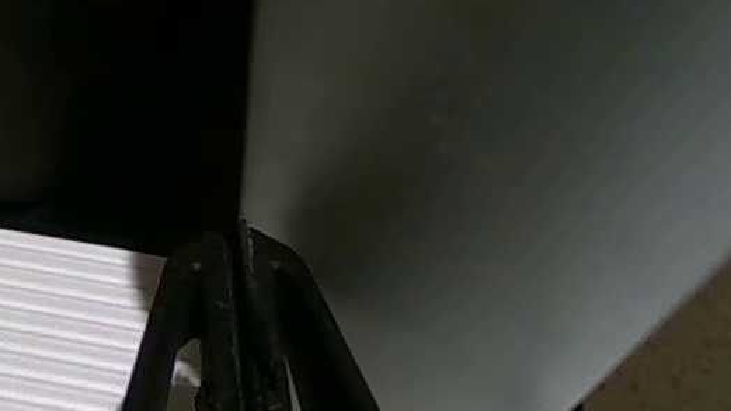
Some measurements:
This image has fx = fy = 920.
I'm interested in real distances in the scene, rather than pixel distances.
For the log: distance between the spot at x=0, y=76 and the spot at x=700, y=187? They're about 11.8 centimeters apart.
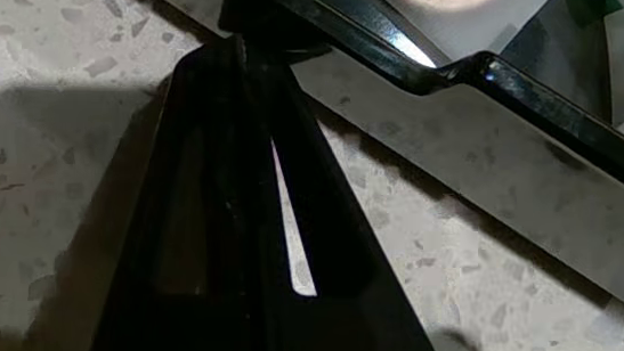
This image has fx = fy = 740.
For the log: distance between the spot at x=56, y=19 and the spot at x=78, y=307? They're about 5.2 centimeters apart.
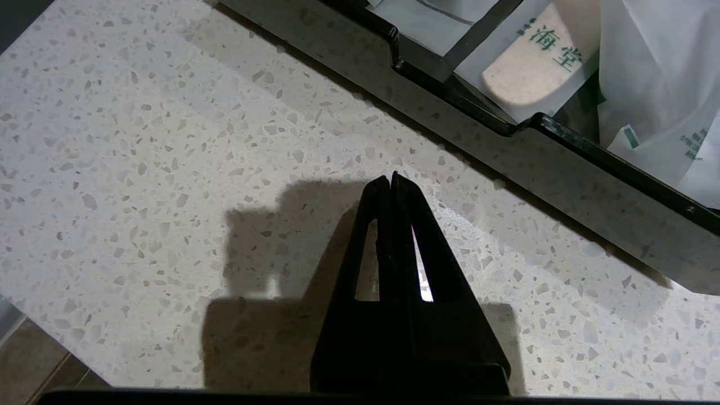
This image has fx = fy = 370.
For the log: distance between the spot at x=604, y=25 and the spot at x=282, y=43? They're about 12.1 centimeters apart.
